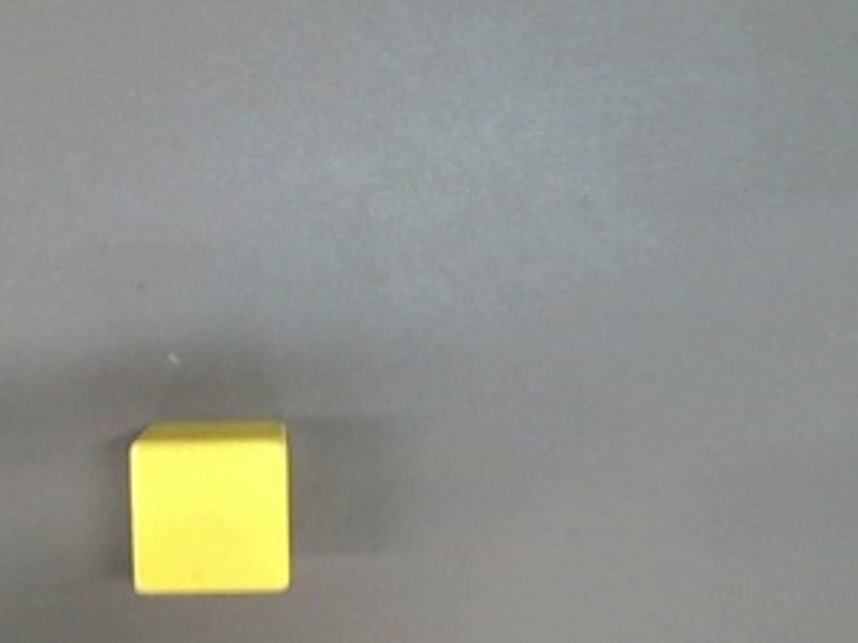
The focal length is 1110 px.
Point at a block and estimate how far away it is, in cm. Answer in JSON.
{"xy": [210, 481], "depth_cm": 35.0}
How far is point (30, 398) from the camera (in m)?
0.398
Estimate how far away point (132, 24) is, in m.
0.383
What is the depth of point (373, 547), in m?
0.403
